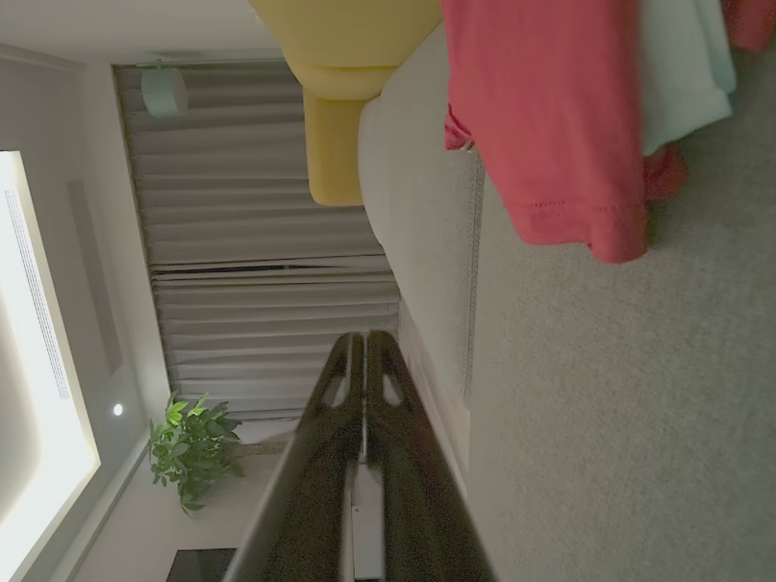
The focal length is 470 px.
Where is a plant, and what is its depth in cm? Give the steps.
Pixel: (190, 449)
Opposite edges: (155, 477), (230, 418)
Apparent size = sqrt((230 - 155)**2 + (477 - 418)**2) = 95 px
Actual size ~ 65.7 cm
Depth = focal length * actual size / apparent size = 470 * 65.7 / 95 = 325.0 cm
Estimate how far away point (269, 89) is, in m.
3.399
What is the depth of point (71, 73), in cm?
322.5
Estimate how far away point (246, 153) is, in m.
3.537
